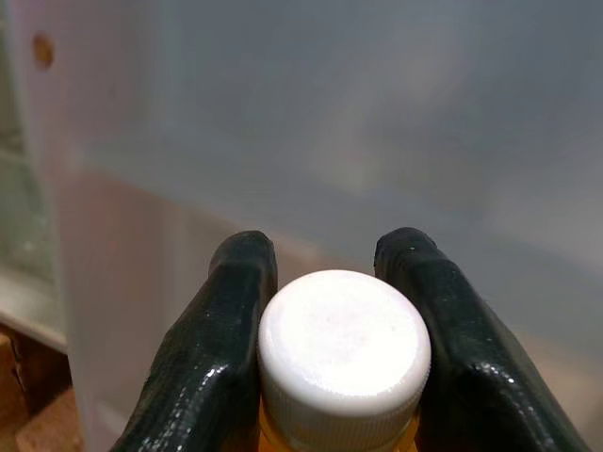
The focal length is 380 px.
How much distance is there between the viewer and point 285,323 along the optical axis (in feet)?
0.208

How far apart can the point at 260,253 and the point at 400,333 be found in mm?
33

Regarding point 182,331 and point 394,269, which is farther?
point 394,269

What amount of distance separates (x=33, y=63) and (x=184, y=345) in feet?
0.602

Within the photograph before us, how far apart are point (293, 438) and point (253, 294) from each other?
0.080ft

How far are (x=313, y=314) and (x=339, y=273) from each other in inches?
0.43

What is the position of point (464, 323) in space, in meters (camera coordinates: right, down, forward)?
(0.026, 0.016, 0.061)

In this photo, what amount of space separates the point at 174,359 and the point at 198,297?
13mm

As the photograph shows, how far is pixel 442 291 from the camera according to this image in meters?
0.067

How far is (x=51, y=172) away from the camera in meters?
0.197

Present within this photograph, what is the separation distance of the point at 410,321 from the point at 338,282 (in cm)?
1.4

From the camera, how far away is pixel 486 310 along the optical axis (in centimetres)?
6.4

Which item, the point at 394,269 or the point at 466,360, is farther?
the point at 394,269

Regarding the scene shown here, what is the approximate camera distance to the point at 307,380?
0.185ft

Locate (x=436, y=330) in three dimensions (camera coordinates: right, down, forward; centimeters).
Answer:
(2.2, 1.8, 6.3)

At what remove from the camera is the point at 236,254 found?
0.079m

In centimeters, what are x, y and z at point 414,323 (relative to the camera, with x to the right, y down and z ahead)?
(1.9, 1.7, 6.3)

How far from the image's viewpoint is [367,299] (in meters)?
0.067

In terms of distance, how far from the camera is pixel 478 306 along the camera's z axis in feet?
0.211

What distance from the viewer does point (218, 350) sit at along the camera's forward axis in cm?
5.7
